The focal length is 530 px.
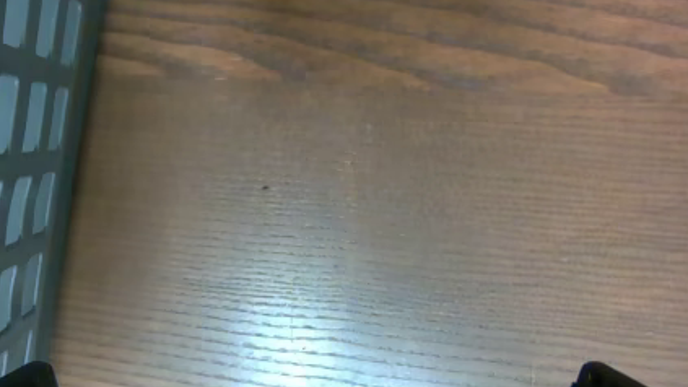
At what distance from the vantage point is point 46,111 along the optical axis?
0.210 metres

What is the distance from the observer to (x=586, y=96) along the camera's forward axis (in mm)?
266

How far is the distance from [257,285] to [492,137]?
14.0cm

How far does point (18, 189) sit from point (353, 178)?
150 mm

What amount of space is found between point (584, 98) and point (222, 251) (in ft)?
0.645

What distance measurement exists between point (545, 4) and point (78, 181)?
9.86 inches

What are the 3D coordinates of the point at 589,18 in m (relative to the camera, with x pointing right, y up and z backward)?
(0.118, 0.084, -0.263)

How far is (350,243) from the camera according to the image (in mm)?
272

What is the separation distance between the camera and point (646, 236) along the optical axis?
10.71 inches

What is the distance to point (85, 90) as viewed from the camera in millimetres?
257

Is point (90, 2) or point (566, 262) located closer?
point (90, 2)

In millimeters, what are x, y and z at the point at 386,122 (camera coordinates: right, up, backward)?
(20, 35, -267)

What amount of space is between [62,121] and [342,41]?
0.137 metres

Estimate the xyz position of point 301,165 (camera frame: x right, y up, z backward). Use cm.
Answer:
(-2.2, 1.4, -26.8)

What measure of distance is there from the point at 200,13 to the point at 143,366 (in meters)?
0.188

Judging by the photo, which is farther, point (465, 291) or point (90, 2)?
point (465, 291)

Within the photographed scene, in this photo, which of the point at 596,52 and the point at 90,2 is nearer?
the point at 90,2

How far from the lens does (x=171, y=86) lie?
26.5 centimetres

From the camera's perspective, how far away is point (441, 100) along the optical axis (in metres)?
0.266

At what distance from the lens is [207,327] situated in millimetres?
275

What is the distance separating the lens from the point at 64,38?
0.216 m
